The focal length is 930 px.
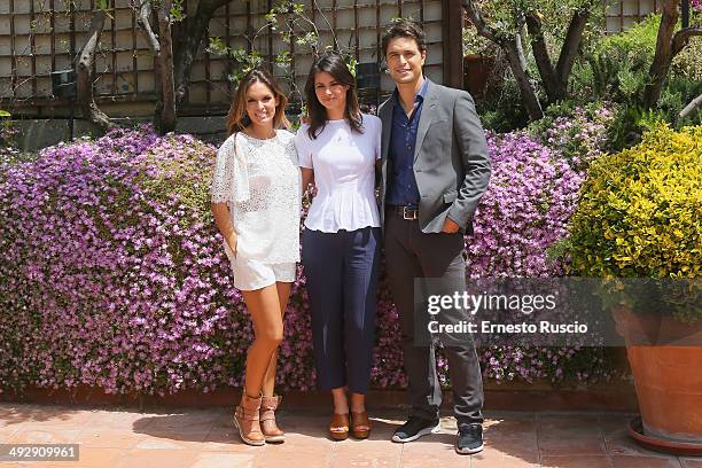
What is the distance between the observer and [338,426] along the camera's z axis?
465 centimetres

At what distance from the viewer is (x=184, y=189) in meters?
5.16

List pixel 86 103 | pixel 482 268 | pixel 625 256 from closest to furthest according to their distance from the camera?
pixel 625 256 → pixel 482 268 → pixel 86 103

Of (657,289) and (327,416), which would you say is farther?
(327,416)

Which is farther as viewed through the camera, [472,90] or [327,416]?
[472,90]

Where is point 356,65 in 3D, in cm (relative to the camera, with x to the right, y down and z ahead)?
(4, -114, 629)

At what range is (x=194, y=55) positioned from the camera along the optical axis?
7121mm

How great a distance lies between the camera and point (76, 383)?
520 cm

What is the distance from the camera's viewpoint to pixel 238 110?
4520mm

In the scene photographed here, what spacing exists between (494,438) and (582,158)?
1670mm

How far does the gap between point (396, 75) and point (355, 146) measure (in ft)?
1.29

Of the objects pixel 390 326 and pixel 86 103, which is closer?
pixel 390 326

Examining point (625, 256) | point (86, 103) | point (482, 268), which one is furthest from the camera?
point (86, 103)

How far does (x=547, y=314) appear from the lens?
15.9 ft

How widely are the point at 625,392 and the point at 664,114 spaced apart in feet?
6.43

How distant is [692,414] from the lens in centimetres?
421

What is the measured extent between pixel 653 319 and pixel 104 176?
306cm

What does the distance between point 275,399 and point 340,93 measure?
158 cm

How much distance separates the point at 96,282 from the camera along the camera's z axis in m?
5.10

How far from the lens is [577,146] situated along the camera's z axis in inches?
212

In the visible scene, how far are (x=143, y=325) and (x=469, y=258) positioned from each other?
70.6 inches

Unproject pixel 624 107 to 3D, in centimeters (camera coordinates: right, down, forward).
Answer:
(172, -80, 581)

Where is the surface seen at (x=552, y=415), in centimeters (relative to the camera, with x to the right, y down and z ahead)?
(108, 97, 496)
